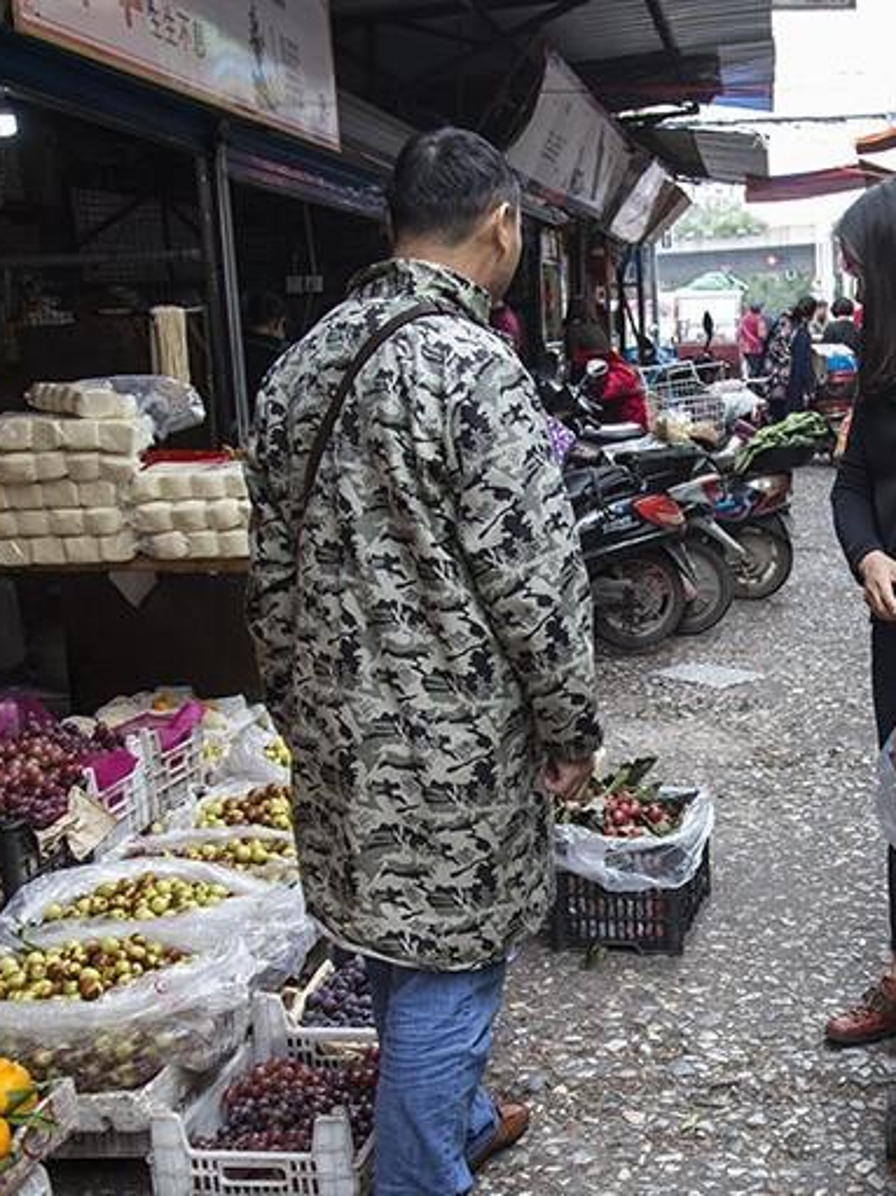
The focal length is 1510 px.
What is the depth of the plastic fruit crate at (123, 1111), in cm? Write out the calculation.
Edge pixels: (54, 1156), (189, 1077)
Actual size ~ 34.1 cm
Apparent size = sqrt((189 - 54)**2 + (1156 - 1077)**2) = 156 px
Distance = focal length * actual size / apparent size = 1510 * 34.1 / 156 = 330.1 cm
